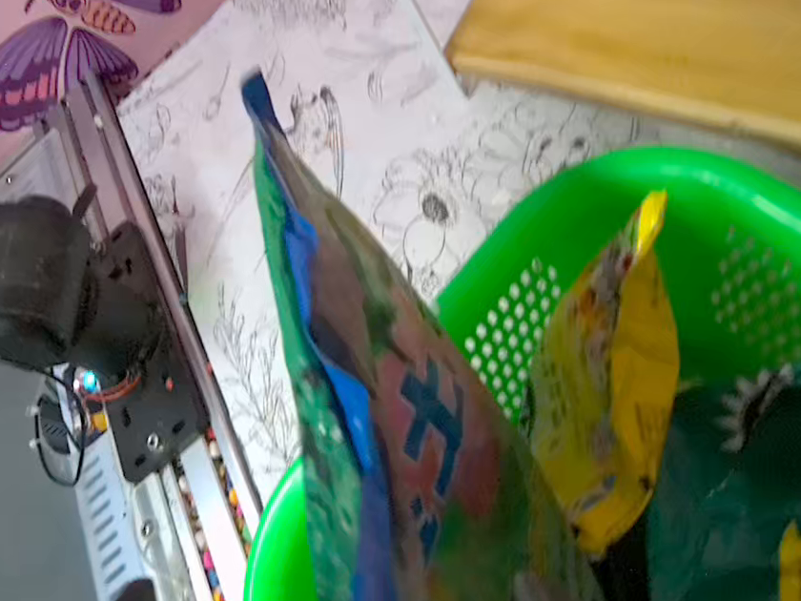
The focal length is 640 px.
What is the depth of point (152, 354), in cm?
46.6
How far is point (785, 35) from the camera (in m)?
0.32
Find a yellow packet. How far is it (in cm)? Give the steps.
Position in the image: (607, 374)
Endpoints: (529, 374), (678, 376)
Span in pixels = √((678 - 529)² + (376 - 374)²) = 149 px
True span ≈ 5.2 cm
Distance = focal length · true span / span in pixels = 640 · 5.2 / 149 = 22.3 cm
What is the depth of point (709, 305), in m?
0.29
